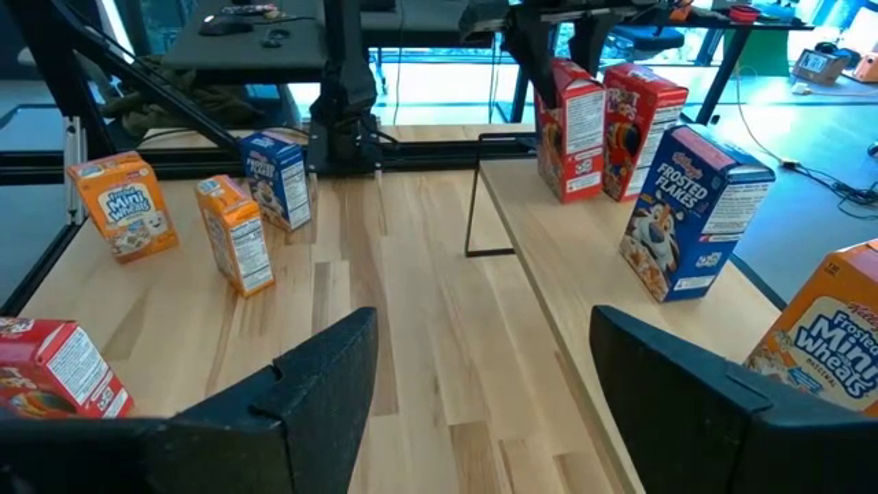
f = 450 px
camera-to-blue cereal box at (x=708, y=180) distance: 30 centimeters
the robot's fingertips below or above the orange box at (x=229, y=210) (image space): Below
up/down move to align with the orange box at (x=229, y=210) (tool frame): Down: 7 centimeters
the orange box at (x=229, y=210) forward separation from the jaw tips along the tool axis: 35 centimeters
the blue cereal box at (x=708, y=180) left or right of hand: Right
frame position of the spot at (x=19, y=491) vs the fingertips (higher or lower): Lower
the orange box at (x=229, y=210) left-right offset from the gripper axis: Left: 24 centimeters
